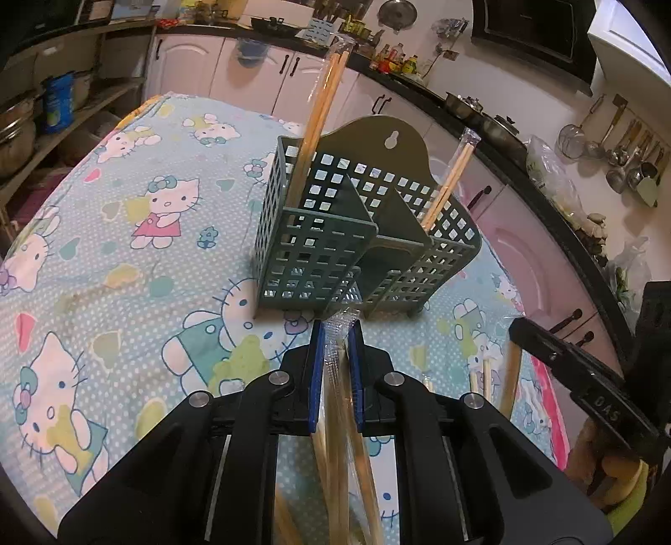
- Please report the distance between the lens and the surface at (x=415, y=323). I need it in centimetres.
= 26.6
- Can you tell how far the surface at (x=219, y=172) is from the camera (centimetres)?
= 29.7
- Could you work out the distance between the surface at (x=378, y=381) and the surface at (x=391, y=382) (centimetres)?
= 0.5
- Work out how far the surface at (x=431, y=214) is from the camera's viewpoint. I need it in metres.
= 0.237
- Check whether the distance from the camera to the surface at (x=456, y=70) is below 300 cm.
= Yes.
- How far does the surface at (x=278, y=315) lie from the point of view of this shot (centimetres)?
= 21.0
